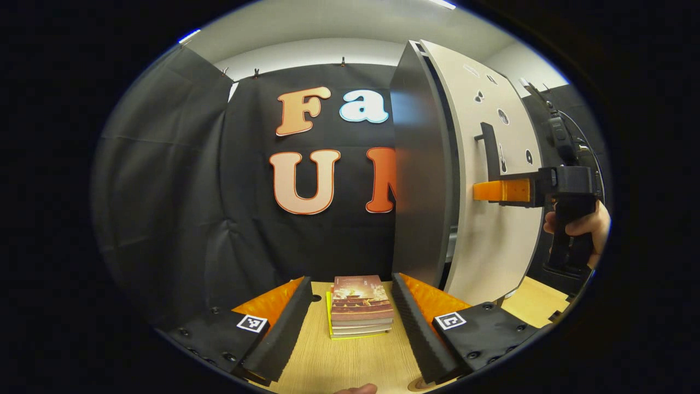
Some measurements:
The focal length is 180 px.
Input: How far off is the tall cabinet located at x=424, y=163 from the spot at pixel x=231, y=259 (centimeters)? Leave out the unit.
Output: 90.9
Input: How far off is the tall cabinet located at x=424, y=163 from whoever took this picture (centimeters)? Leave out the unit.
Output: 37.2
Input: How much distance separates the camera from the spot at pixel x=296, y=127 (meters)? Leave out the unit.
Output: 0.764
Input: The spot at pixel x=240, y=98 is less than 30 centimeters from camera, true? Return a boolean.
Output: False
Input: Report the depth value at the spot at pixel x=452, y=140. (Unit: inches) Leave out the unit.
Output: 10.6
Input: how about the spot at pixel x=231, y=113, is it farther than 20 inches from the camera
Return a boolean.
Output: True
